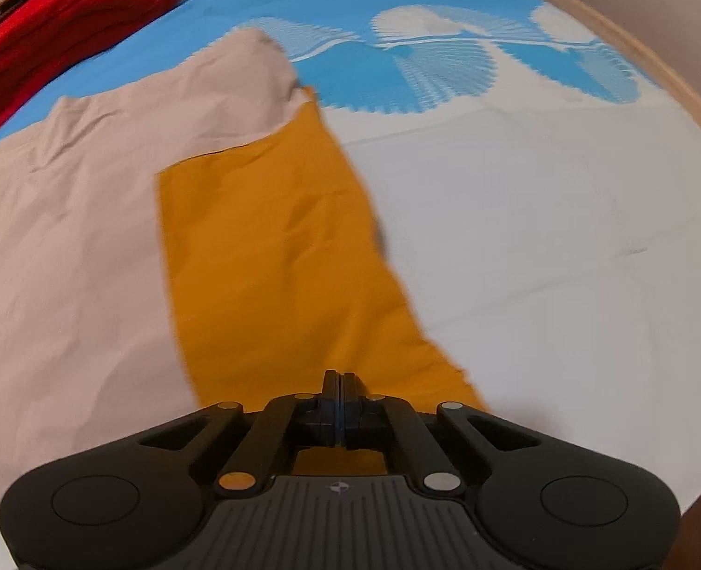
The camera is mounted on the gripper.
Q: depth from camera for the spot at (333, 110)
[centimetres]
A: Estimated at 28.9 centimetres.
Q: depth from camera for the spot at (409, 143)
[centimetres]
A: Looks like 26.4 centimetres.
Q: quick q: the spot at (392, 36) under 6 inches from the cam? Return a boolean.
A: False
